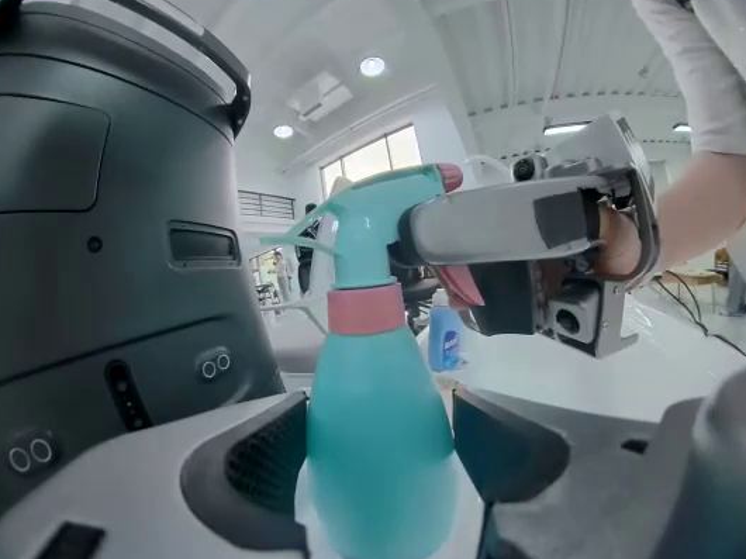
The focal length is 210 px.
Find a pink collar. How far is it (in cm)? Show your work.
Pixel: (369, 310)
Edge pixels: (328, 315), (403, 306)
Size in the image = sqrt((403 - 328)**2 + (315 - 306)**2) = 76 px
Actual size ~ 3.6 cm
Depth = focal length * actual size / size in the image = 210 * 3.6 / 76 = 9.9 cm
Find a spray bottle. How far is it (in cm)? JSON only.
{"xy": [379, 454], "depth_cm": 8.3}
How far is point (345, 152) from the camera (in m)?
5.55
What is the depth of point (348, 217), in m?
0.10
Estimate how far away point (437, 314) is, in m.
0.27
